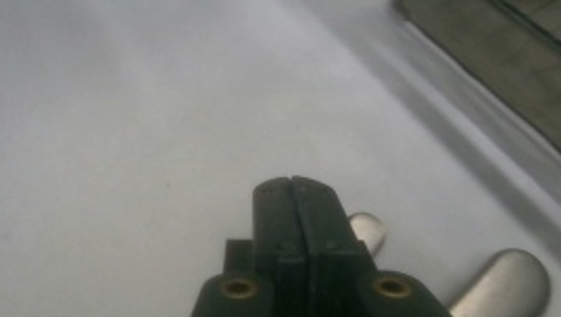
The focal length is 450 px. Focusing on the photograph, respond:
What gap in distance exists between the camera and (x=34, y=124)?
0.165 meters

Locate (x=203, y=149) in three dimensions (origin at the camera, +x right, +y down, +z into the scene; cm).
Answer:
(-2.6, -0.3, 15.3)

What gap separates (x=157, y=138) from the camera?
0.515 ft

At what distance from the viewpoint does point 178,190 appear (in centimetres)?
14.5

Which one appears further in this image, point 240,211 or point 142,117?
point 142,117

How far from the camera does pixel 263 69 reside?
6.64 inches

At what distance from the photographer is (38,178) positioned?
0.153 meters

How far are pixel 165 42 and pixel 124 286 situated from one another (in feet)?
0.323

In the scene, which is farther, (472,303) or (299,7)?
(299,7)

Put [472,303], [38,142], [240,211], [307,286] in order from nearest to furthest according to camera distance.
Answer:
[307,286] < [472,303] < [240,211] < [38,142]

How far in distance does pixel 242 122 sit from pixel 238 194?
0.028 meters

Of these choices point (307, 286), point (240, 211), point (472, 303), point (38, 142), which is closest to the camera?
point (307, 286)

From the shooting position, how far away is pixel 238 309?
0.200 ft

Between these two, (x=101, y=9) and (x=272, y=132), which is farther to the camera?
(x=101, y=9)

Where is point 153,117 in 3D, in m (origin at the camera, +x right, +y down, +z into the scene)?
(-0.046, -0.015, 0.162)

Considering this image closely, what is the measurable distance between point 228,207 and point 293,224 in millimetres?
63

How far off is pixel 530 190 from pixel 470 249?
26 mm

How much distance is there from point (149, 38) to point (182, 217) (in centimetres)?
8.2

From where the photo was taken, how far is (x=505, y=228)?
0.130 m

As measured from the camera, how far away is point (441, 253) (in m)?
0.128

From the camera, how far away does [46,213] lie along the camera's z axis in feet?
0.477

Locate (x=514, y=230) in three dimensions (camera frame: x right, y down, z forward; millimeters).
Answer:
(65, 20, 130)

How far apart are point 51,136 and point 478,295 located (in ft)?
0.486
